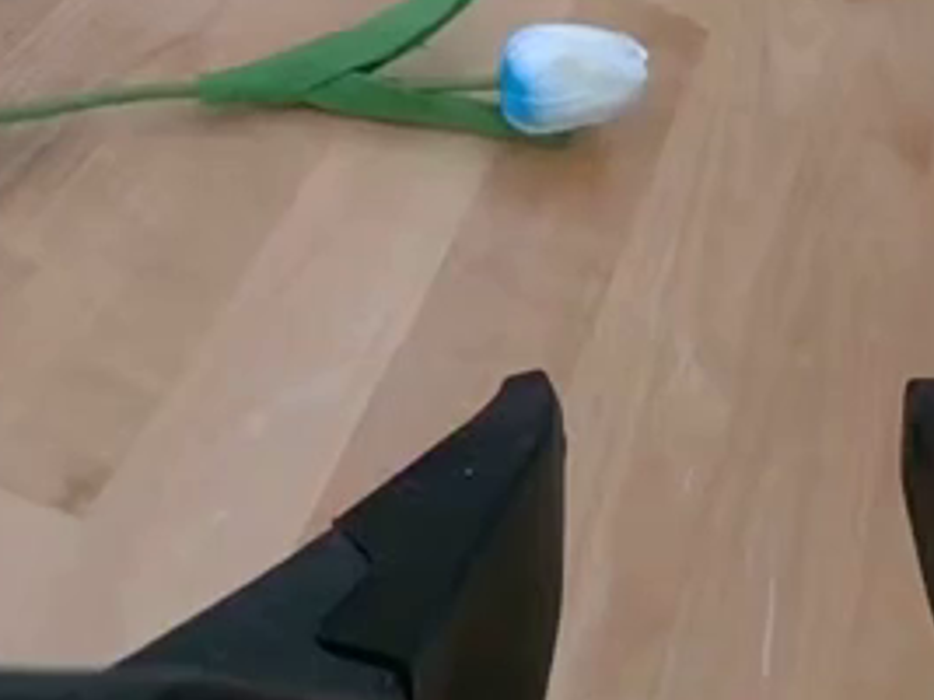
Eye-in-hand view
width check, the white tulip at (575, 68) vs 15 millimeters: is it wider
Yep
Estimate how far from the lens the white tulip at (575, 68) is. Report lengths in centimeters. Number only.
34.6
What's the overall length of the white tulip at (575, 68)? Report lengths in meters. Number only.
0.045
